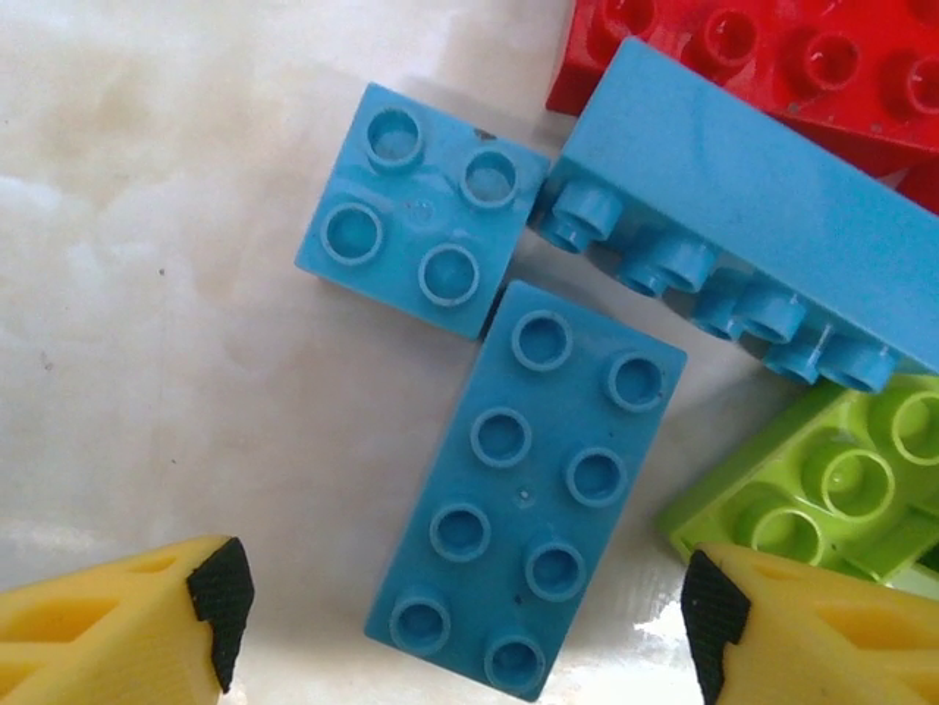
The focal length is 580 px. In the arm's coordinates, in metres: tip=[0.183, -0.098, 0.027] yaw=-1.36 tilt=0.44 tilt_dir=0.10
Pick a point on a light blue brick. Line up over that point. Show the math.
Light blue brick: at (800, 256)
Going straight down, the gripper lands at: (464, 568)
Error right in the image: about 0.046 m
Error up in the image: about 0.049 m
Image right, in the arm's axes = (cos(yaw), sin(yaw)) = (cos(-1.36), sin(-1.36)) = (0.209, -0.978)
Image up, in the arm's axes = (-sin(yaw), cos(yaw)) = (0.978, 0.209)
Move = error right * image right + error up * image up = 0.046 * (0.209, -0.978) + 0.049 * (0.978, 0.209) = (0.058, -0.035) m
New position = tip + move = (0.183, -0.098) + (0.058, -0.035) = (0.241, -0.133) m
Length of the move = sqrt(0.058^2 + (-0.035)^2) = 0.068 m
Lined up already (within 0.02 m)? 0.068 >= 0.02, so no
